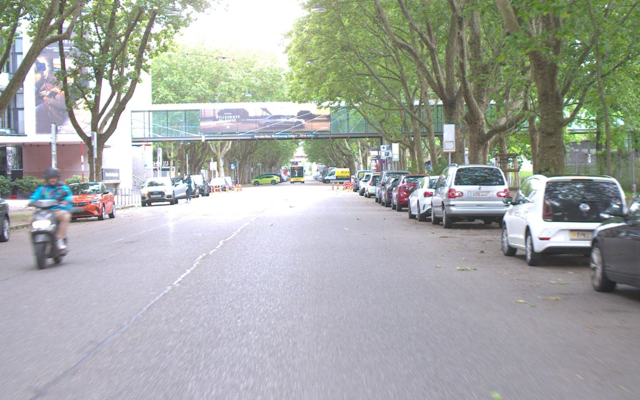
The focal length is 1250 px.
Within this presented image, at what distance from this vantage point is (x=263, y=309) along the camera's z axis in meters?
13.5

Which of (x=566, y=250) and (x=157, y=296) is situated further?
(x=566, y=250)

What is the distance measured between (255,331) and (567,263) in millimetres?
9977

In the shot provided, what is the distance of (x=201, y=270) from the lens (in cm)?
1866

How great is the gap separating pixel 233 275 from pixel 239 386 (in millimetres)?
9087

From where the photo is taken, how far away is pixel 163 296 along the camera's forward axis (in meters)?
15.0

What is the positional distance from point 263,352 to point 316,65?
6740cm

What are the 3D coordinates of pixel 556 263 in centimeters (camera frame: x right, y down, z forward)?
(389, 103, 2056)

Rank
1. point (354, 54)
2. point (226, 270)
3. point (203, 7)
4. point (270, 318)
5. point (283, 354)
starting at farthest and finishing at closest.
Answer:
point (354, 54) → point (203, 7) → point (226, 270) → point (270, 318) → point (283, 354)

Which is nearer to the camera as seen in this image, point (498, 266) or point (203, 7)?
point (498, 266)

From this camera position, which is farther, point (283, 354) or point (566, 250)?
point (566, 250)

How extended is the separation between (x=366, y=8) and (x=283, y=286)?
62773mm

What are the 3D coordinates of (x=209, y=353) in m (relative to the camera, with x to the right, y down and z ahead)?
(-0.91, 1.25, 10.31)

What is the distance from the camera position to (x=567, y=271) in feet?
61.9

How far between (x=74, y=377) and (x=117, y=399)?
3.82 feet

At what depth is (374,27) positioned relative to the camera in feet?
249

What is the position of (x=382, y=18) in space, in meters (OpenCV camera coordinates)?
(3.50, -10.05, 69.87)

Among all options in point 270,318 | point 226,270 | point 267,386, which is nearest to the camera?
point 267,386

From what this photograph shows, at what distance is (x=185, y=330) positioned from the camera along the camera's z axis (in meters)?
11.7

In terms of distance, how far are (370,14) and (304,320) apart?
6123 cm

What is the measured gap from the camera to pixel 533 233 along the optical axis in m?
20.2

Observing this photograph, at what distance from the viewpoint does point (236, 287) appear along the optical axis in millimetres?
15978

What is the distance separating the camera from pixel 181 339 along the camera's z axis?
1117 centimetres
